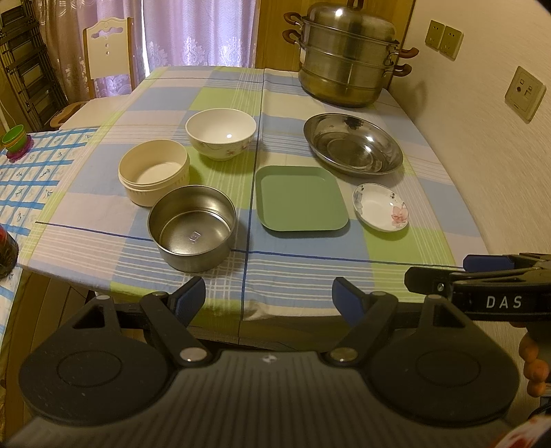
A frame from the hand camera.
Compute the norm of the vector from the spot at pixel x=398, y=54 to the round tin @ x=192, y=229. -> 64.4 centimeters
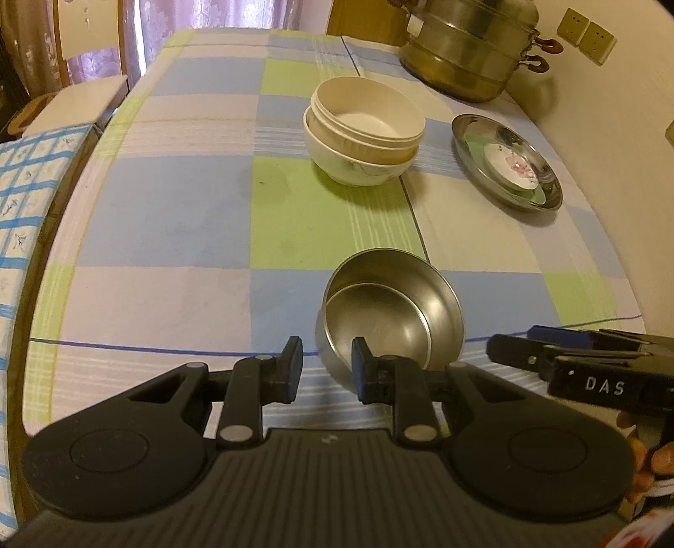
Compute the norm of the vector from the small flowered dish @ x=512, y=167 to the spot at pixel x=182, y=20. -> 159.8 centimeters
